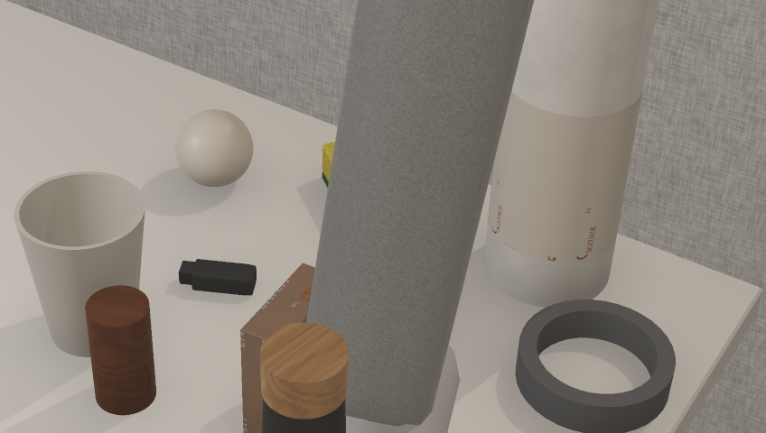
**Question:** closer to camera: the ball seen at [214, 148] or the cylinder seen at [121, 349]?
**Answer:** the cylinder

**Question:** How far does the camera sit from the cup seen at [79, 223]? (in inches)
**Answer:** 36.2in

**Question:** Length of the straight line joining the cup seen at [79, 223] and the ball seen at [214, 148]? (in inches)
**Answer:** 5.4in

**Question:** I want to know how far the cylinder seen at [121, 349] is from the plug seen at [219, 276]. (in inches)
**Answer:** 5.1in

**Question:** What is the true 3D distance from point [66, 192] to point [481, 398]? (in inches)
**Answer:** 11.4in

